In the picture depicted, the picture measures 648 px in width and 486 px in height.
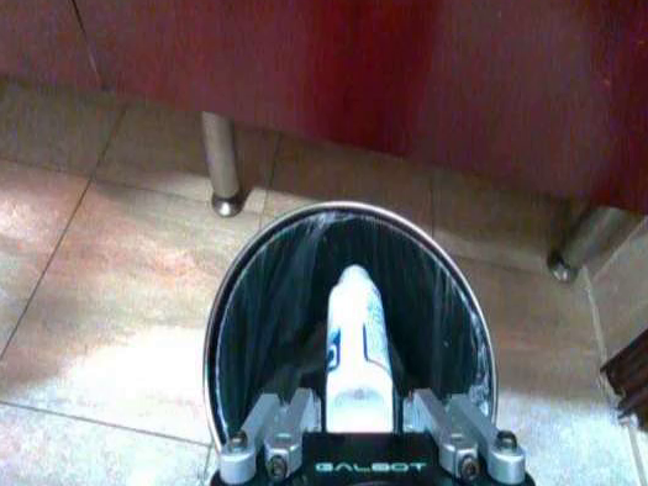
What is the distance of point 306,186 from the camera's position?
0.746 m

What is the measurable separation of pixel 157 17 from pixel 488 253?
1.908ft

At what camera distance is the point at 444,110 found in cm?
47.5

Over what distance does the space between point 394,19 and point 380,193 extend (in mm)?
357

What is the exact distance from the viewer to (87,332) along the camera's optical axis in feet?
1.925

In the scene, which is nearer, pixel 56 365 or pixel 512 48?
pixel 512 48

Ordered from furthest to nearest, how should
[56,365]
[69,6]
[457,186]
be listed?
1. [457,186]
2. [56,365]
3. [69,6]

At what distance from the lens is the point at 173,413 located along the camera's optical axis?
54.3 centimetres

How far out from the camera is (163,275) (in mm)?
640

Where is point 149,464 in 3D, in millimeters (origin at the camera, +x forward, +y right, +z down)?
(511, -222, 212)

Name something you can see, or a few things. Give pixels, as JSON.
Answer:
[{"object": "black trash bin", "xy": [247, 323]}, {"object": "white-and-blue tube", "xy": [354, 336]}]

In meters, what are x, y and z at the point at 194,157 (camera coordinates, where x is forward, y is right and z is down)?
(0.756, -0.240, -0.119)

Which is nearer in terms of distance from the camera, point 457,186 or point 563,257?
point 563,257

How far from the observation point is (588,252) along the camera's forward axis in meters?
0.650

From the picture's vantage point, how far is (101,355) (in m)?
0.573

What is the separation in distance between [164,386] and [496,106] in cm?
50.9

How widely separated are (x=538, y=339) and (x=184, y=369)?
55.3 cm

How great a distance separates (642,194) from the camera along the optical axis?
0.513m
